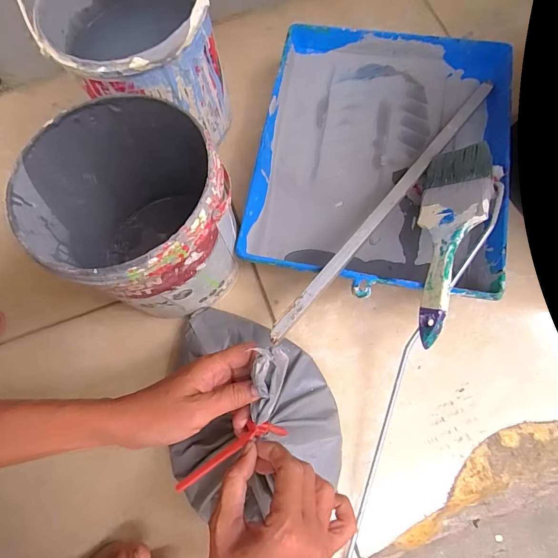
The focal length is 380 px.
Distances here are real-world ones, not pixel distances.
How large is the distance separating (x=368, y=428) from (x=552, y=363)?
22.6cm

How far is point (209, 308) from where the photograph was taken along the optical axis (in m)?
0.466

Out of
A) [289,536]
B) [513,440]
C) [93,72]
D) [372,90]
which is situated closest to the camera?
[289,536]

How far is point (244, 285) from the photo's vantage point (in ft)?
1.609

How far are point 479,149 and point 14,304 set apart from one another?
590 mm

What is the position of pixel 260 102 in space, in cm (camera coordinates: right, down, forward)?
(-2.9, -27.5, 59.3)

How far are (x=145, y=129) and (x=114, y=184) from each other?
8.8 cm

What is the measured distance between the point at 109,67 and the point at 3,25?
11.19 inches

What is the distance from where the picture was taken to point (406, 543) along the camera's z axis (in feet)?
1.314

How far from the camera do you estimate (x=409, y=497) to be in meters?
0.413

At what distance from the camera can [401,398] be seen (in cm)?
44.0

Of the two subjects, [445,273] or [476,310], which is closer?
[445,273]

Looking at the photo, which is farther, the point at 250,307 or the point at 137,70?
the point at 250,307

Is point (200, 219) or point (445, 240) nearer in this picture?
point (200, 219)

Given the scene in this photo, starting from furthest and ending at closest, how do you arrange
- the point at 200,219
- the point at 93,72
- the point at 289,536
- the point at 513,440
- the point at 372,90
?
1. the point at 372,90
2. the point at 513,440
3. the point at 93,72
4. the point at 200,219
5. the point at 289,536

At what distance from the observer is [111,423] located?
28.4 centimetres

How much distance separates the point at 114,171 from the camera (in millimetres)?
435

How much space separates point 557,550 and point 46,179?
74.0cm

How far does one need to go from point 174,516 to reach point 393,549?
238 mm

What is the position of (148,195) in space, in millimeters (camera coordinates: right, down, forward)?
(-171, -110, 500)

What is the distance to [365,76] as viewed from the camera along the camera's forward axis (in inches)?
21.15

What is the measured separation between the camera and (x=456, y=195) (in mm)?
399

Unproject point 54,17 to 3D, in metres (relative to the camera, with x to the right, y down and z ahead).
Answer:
(-0.252, -0.293, 0.427)
